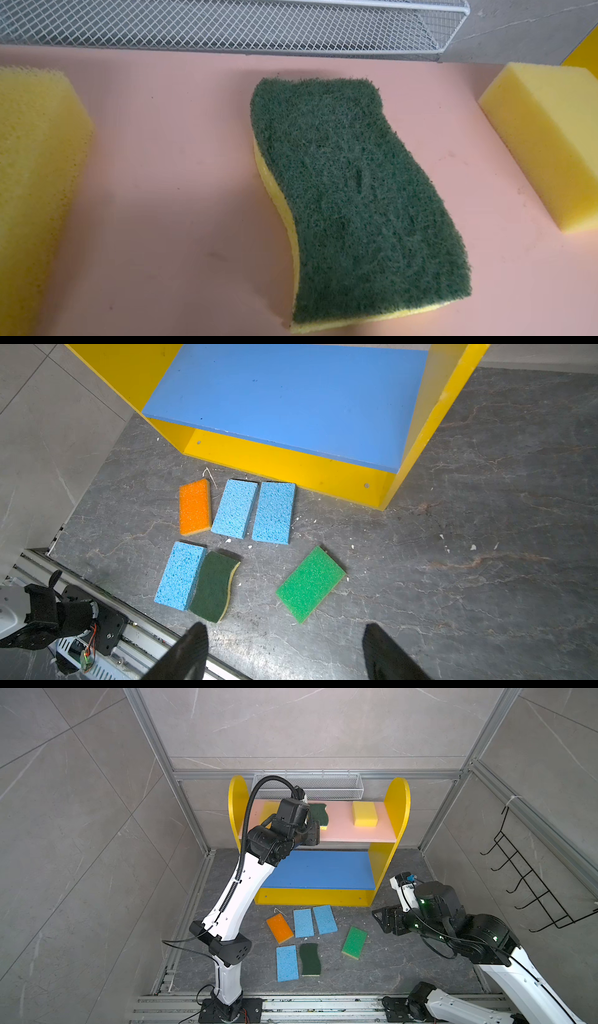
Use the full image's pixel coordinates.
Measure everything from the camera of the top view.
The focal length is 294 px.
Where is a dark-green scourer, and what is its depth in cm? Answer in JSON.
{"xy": [356, 208], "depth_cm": 11.5}
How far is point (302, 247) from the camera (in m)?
0.10
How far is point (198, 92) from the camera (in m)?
0.16
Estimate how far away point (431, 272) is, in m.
0.11
